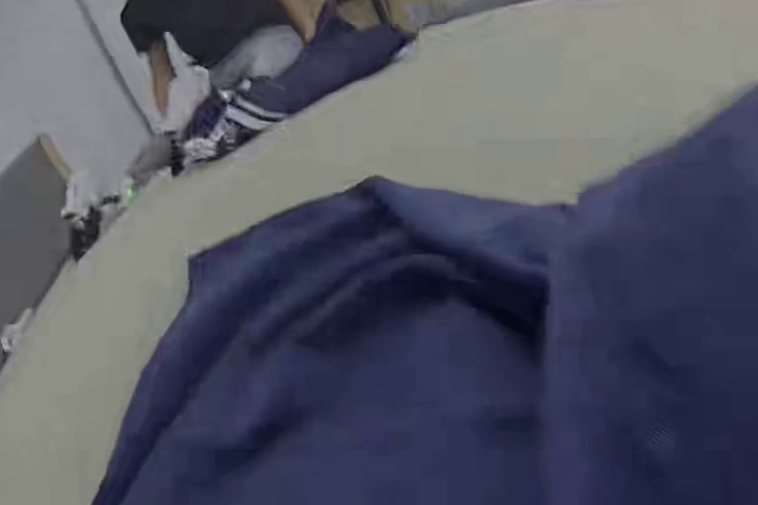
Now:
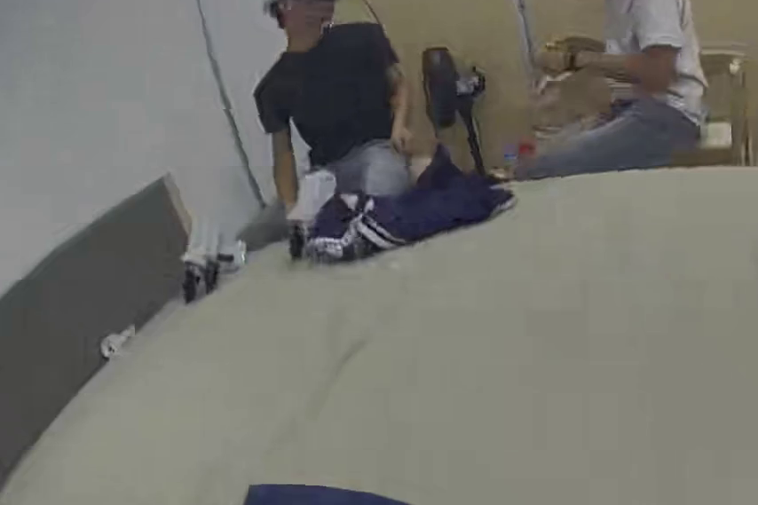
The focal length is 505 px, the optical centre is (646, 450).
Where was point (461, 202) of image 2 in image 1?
[354, 58]
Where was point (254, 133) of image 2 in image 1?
[131, 63]
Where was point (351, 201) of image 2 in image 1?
[229, 93]
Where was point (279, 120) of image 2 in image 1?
[150, 38]
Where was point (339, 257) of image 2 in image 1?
[213, 155]
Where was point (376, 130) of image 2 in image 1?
[261, 20]
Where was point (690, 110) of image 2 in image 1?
out of view
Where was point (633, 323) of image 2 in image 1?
[594, 131]
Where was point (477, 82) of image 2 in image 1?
out of view
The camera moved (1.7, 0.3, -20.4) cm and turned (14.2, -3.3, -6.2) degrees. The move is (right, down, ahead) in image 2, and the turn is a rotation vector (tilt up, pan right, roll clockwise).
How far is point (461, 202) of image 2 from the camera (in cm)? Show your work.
In image 1: (354, 58)
Lens distortion: too large to triangulate
Estimated depth ≈ 87.2 cm
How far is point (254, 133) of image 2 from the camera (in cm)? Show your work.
In image 1: (131, 63)
Lens distortion: too large to triangulate
Estimated depth ≈ 135.1 cm
